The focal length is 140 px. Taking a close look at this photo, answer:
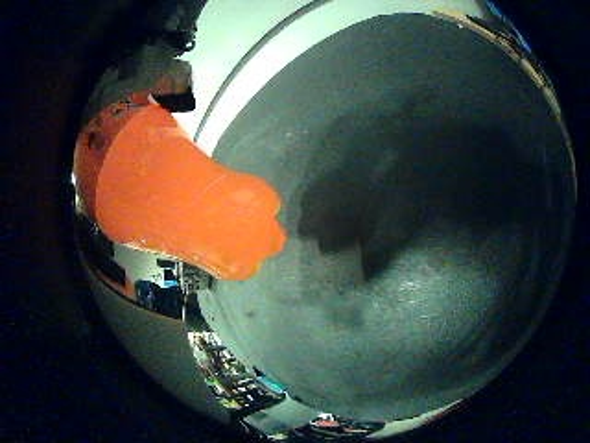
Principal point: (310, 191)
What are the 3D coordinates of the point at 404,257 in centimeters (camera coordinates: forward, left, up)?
(8.3, -6.2, -5.2)

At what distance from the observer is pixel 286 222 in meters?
0.160

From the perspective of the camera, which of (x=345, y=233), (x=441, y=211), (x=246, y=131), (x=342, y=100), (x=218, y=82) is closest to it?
(x=441, y=211)

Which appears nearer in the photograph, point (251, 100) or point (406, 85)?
point (406, 85)

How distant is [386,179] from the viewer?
0.362 feet

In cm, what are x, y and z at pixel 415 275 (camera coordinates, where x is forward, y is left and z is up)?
(7.4, -6.9, -6.4)

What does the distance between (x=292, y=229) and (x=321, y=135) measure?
0.396 feet

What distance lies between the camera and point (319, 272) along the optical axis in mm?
116

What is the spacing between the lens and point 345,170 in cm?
13.6

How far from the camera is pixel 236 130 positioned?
46.0 centimetres

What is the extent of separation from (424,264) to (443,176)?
0.067m

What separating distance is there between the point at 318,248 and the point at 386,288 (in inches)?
2.74

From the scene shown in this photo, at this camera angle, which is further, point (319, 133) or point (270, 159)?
point (270, 159)

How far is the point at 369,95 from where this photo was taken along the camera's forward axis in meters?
0.150

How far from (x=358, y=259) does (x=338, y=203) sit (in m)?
0.052

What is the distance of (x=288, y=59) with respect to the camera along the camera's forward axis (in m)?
0.431

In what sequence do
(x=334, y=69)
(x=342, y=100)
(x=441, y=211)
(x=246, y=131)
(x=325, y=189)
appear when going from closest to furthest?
(x=441, y=211), (x=325, y=189), (x=342, y=100), (x=334, y=69), (x=246, y=131)

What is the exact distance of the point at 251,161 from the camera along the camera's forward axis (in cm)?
27.1

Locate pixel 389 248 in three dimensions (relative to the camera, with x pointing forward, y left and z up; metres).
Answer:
(0.092, -0.054, -0.047)

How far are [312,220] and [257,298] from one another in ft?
0.471

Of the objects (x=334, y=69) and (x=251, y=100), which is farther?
(x=251, y=100)

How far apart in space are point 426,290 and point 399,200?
0.238 ft

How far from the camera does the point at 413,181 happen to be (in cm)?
9.6
